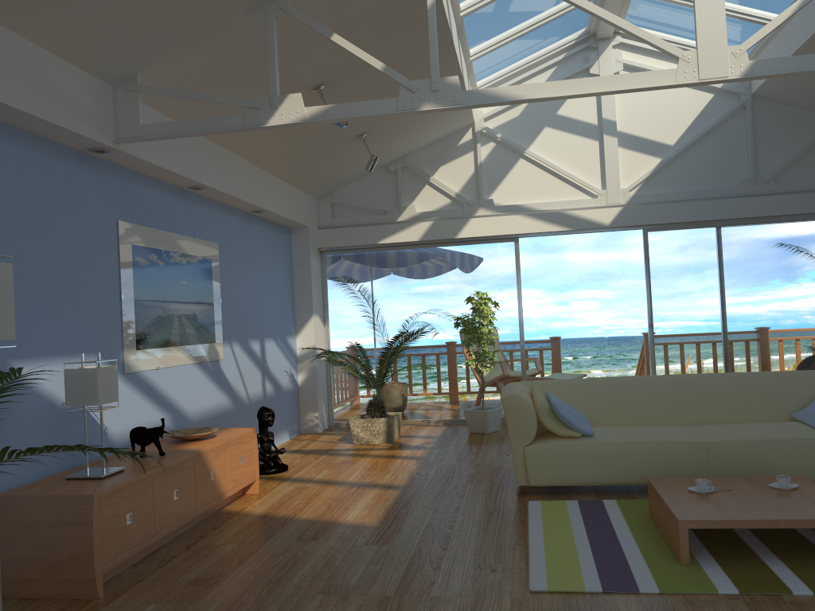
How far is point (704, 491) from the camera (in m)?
3.54
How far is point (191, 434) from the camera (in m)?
4.47
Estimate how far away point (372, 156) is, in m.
6.48
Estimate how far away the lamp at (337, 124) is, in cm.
516.7
